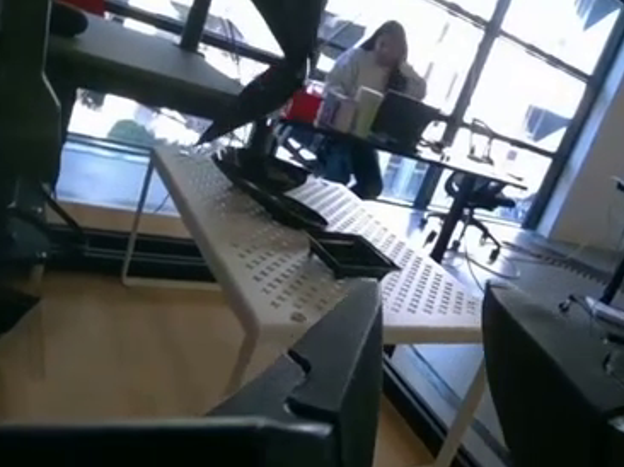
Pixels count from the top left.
Along the approach axis only, how far from the fingertips to the small square black plate at pixel (353,259) (inches)? Round it.

About 12 inches along the axis.

The small square black plate at pixel (353,259) - right of the hand or not? (yes/no)

no

